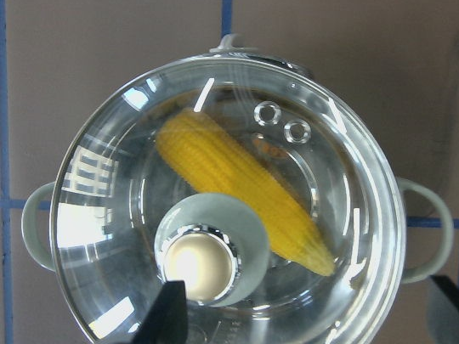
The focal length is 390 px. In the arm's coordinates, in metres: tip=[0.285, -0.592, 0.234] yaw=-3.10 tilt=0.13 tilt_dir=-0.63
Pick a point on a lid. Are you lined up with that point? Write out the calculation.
Lid: pixel (150, 165)
Spot straight below the gripper: (310, 206)
Offset right in the image: about -0.131 m
Offset up in the image: about 0.038 m
Image right, in the arm's axes = (cos(yaw), sin(yaw)) = (cos(-3.10), sin(-3.10)) = (-0.999, -0.042)
Image up, in the arm's axes = (-sin(yaw), cos(yaw)) = (0.042, -0.999)
Move = offset right * image right + offset up * image up = -0.131 * (-0.999, -0.042) + 0.038 * (0.042, -0.999) = (0.132, -0.032) m
Goal = tip + move = (0.285, -0.592) + (0.132, -0.032) = (0.417, -0.624) m
Length of the move = sqrt(0.132^2 + (-0.032)^2) = 0.136 m
Lined up (within 0.02 m)? 0.136 >= 0.02, so no
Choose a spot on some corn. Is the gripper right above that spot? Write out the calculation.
Corn: pixel (199, 150)
Spot straight below the gripper: (310, 206)
Offset right in the image: about -0.084 m
Offset up in the image: about 0.051 m
Image right, in the arm's axes = (cos(yaw), sin(yaw)) = (cos(-3.10), sin(-3.10)) = (-0.999, -0.042)
Image up, in the arm's axes = (-sin(yaw), cos(yaw)) = (0.042, -0.999)
Move = offset right * image right + offset up * image up = -0.084 * (-0.999, -0.042) + 0.051 * (0.042, -0.999) = (0.086, -0.047) m
Goal = tip + move = (0.285, -0.592) + (0.086, -0.047) = (0.371, -0.639) m
Length of the move = sqrt(0.086^2 + (-0.047)^2) = 0.098 m
Lined up (within 0.02 m)? 0.098 >= 0.02, so no
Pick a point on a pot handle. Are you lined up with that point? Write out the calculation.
Pot handle: pixel (36, 250)
Spot straight below the gripper: (310, 206)
Offset right in the image: about -0.207 m
Offset up in the image: about -0.022 m
Image right, in the arm's axes = (cos(yaw), sin(yaw)) = (cos(-3.10), sin(-3.10)) = (-0.999, -0.042)
Image up, in the arm's axes = (-sin(yaw), cos(yaw)) = (0.042, -0.999)
Move = offset right * image right + offset up * image up = -0.207 * (-0.999, -0.042) + (-0.022) * (0.042, -0.999) = (0.206, 0.031) m
Goal = tip + move = (0.285, -0.592) + (0.206, 0.031) = (0.491, -0.561) m
Length of the move = sqrt(0.206^2 + 0.031^2) = 0.208 m
Lined up (within 0.02 m)? 0.208 >= 0.02, so no
